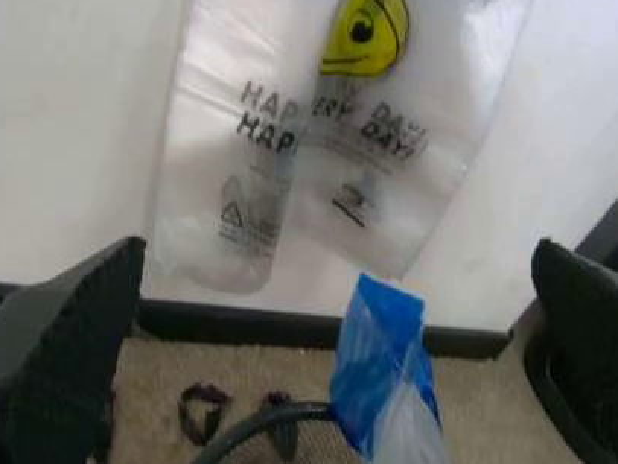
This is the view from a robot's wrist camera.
> Does pixel (288, 38) lie beyond 20 cm of the camera?
Yes.
> Distance from camera: which is greater, pixel (116, 210) or pixel (177, 60)? Tell me briefly.
Pixel (116, 210).
> Need depth of pixel (507, 370) from the camera. Round it. Tell me briefly.
About 88 cm.
> Not the pixel distance, the real one: how far is pixel (401, 9) from pixel (116, 210)? Round it. Answer in a sentence.
It's about 29 cm.
